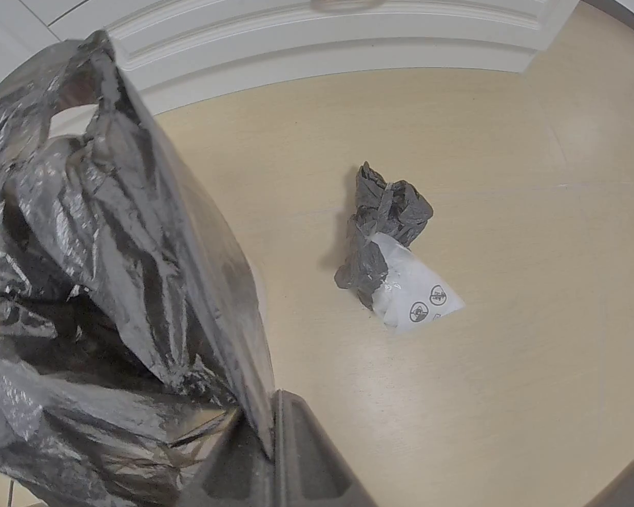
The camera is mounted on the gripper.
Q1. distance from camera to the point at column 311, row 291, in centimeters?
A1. 36.7 cm.

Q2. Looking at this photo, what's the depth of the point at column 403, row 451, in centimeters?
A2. Around 32.2 cm.

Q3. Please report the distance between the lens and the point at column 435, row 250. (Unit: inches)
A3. About 14.8 in from the camera.

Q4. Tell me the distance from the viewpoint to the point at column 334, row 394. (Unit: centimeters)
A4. Roughly 33.7 cm from the viewpoint.

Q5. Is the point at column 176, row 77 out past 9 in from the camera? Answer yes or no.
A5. yes

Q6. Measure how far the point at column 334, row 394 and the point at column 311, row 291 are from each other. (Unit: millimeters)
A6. About 145 mm.

